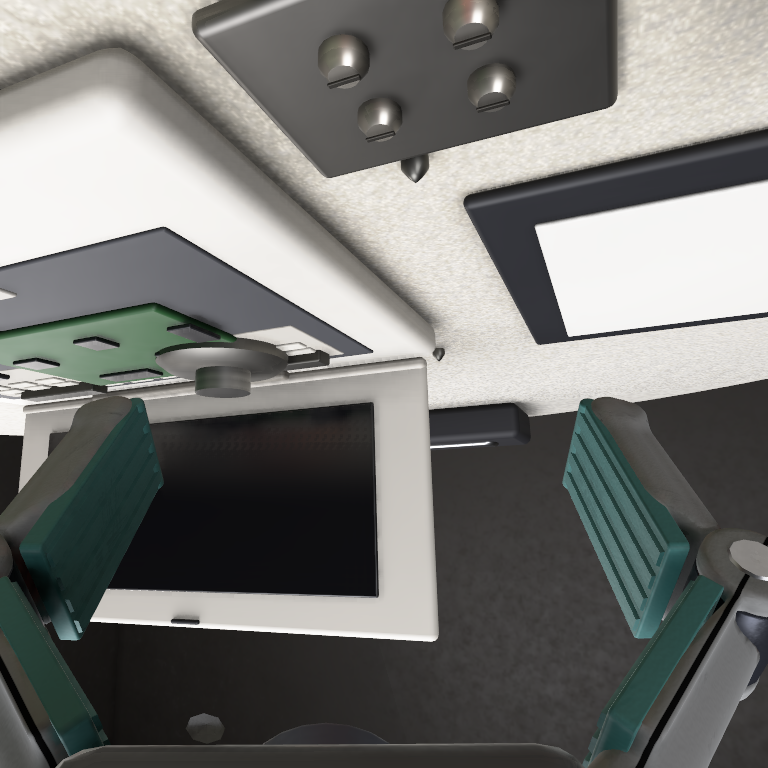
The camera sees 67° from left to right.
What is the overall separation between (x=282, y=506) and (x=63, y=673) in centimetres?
42.9

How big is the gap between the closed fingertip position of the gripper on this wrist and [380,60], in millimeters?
125

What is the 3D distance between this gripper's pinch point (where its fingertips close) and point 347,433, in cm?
35.0

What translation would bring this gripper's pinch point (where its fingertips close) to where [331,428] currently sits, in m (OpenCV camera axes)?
(-0.040, 0.025, 0.354)

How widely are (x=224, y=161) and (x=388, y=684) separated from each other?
9.821ft

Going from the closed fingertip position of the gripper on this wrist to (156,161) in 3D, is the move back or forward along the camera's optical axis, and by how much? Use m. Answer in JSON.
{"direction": "forward", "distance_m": 0.063}

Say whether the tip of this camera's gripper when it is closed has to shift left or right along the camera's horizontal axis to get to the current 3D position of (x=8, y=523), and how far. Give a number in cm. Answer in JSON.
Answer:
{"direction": "left", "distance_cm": 5.7}

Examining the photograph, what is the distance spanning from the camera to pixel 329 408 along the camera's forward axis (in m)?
0.494

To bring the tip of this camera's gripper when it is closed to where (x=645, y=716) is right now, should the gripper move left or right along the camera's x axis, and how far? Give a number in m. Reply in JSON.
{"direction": "right", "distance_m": 0.036}

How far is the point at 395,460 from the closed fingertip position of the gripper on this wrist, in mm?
335

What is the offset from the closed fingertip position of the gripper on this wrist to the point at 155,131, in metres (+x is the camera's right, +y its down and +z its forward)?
(-0.070, -0.095, 0.053)

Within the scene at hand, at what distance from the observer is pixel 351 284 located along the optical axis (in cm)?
32.7

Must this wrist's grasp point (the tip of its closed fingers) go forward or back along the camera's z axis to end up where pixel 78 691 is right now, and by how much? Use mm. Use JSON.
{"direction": "back", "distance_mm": 62}

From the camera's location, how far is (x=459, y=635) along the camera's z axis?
2.710m

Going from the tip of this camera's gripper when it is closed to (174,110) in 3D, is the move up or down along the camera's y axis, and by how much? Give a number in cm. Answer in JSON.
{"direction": "up", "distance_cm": 10.5}

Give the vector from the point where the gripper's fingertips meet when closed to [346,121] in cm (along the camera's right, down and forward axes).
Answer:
(-0.9, -10.9, 7.7)

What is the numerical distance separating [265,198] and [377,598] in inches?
12.79

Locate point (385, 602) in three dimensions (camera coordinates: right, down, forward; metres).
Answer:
(0.001, 0.169, 0.450)

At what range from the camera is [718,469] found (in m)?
2.443

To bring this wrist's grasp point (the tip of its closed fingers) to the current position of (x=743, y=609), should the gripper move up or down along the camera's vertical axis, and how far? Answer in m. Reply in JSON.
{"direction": "down", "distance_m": 0.020}
